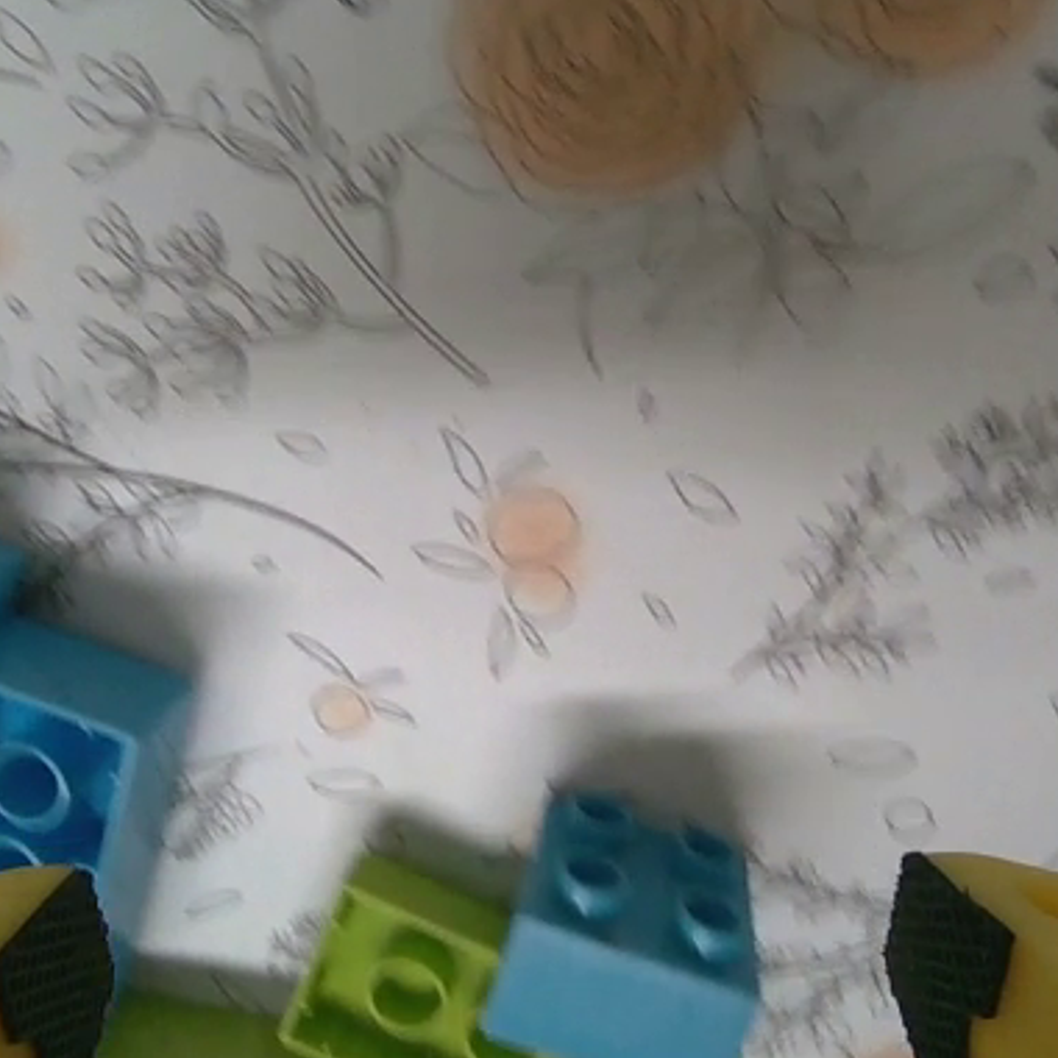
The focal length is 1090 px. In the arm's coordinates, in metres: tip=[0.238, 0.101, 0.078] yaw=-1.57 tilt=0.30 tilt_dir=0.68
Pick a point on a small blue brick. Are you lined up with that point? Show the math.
Small blue brick: pixel (627, 981)
Where the gripper would land: (579, 643)
Offset right in the picture ≈ 0.010 m
Offset up in the picture ≈ -0.033 m
Picture right, in the arm's axes = (cos(yaw), sin(yaw)) = (cos(-1.57), sin(-1.57)) = (0.001, -1.000)
Picture up, in the arm's axes = (-sin(yaw), cos(yaw)) = (1.000, 0.001)
Move = offset right × picture right + offset up × picture up = 0.010 × (0.001, -1.000) + (-0.033) × (1.000, 0.001) = (-0.033, -0.010) m
New position = tip + move = (0.238, 0.101) + (-0.033, -0.010) = (0.205, 0.091) m
Distance to move = √((-0.033)² + (-0.010)²) = 0.034 m
Lined up (within 0.02 m)? 0.034 ≥ 0.02, so no
